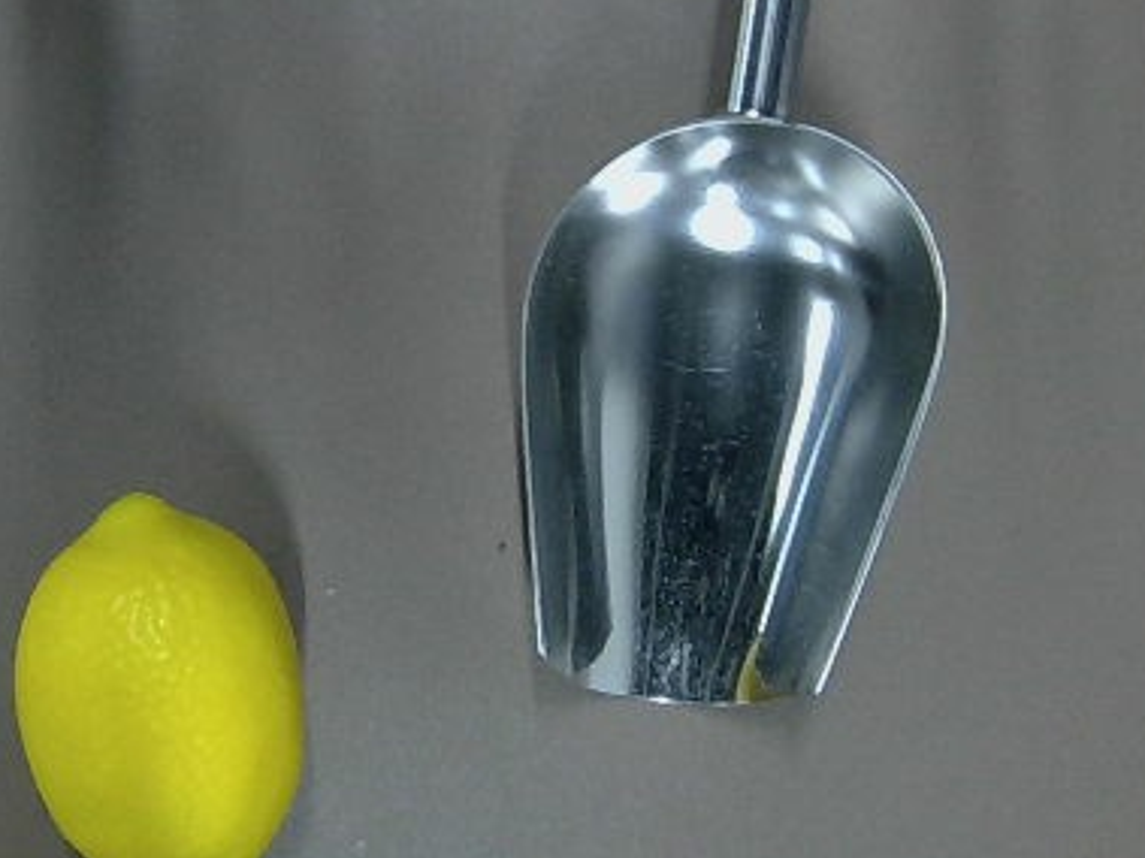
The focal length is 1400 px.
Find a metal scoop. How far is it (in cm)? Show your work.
Location: (735, 312)
Opposite edges: (615, 163), (942, 272)
Apparent size = sqrt((942 - 615)^2 + (272 - 163)^2) = 345 px
Physical size: about 7.8 cm
Depth = focal length * physical size / apparent size = 1400 * 7.8 / 345 = 31.7 cm
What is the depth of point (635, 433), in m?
0.334
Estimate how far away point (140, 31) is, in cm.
36.4
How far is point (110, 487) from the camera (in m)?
0.359
